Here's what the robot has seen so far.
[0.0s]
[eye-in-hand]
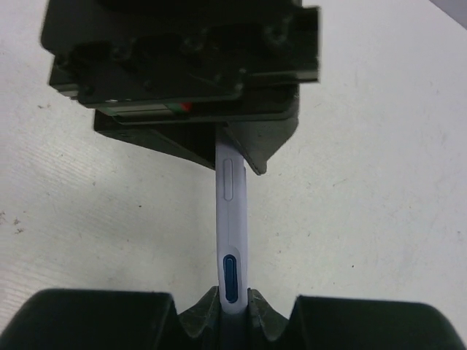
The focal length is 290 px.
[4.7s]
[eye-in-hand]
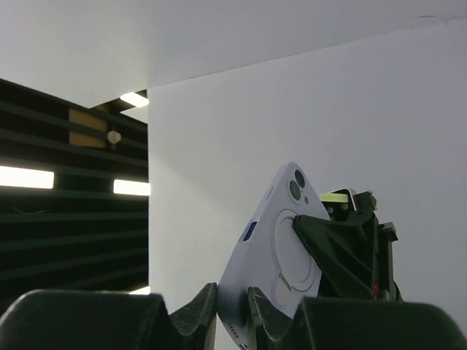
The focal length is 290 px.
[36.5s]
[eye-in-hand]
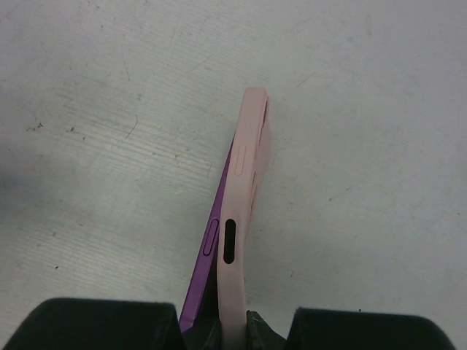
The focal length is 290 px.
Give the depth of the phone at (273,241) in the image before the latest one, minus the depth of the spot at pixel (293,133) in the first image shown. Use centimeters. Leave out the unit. 9.0
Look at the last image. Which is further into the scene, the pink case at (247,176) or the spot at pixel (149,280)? spot at pixel (149,280)
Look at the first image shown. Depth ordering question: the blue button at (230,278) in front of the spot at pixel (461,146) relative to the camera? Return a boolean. true
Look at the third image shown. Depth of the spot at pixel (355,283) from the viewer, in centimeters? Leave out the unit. 23.4
